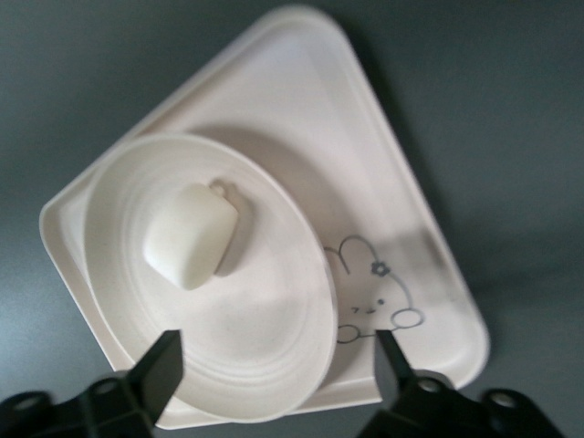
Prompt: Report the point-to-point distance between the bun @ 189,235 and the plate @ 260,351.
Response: approximately 9.6cm

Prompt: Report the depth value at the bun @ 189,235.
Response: approximately 20.2cm

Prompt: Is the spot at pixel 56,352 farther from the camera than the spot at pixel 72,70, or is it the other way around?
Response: the spot at pixel 56,352

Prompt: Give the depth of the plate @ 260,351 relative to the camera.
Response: approximately 24.0cm

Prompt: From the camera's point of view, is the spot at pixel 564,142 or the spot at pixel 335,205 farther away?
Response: the spot at pixel 335,205

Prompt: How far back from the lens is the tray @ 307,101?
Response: approximately 18.7cm

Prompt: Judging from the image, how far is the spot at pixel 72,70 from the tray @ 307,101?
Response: approximately 18.7cm

